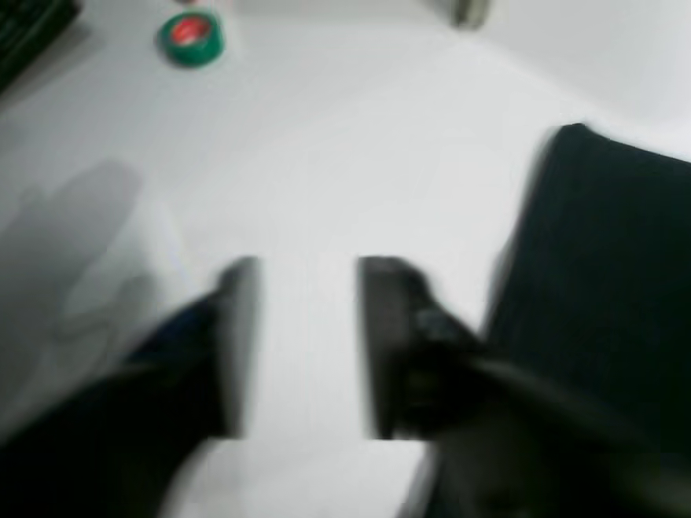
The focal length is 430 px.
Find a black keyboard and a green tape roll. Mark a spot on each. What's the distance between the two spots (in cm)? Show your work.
Black keyboard: pixel (2, 32), depth ≈ 41.2 cm
Green tape roll: pixel (191, 38), depth ≈ 41.1 cm
Gap across the image ≈ 18.6 cm
Depth gap = 41.2 − 41.1 = 0.1 cm
Straight-line distance = √(gap across the image² + depth gap²) = √(18.6² + 0.1²) = 18.6 cm
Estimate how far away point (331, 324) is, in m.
0.273
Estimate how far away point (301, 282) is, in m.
0.289
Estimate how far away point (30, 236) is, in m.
0.342
